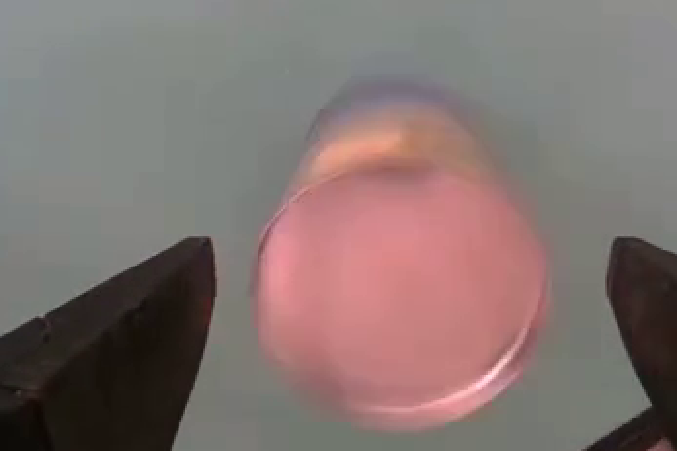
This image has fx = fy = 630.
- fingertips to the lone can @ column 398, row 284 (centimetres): 0.2 left, 1.2 down, 1.3 forward
